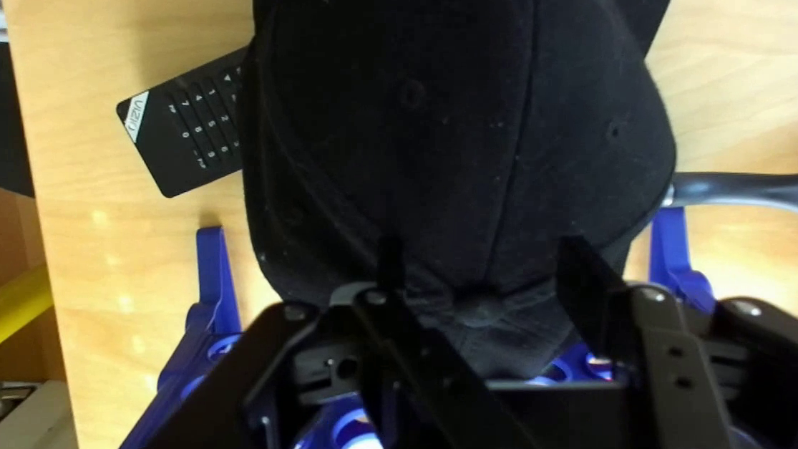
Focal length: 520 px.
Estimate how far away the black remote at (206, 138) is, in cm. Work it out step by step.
Actual size: about 5.5 cm
Edges: (179, 75), (223, 176)
Size in the image = sqrt((223 - 179)^2 + (176 - 75)^2) = 110 px
Depth = focal length * actual size / size in the image = 520 * 5.5 / 110 = 26.0 cm
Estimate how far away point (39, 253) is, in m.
1.183
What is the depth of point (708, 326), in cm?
11.9
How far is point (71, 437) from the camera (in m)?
1.161
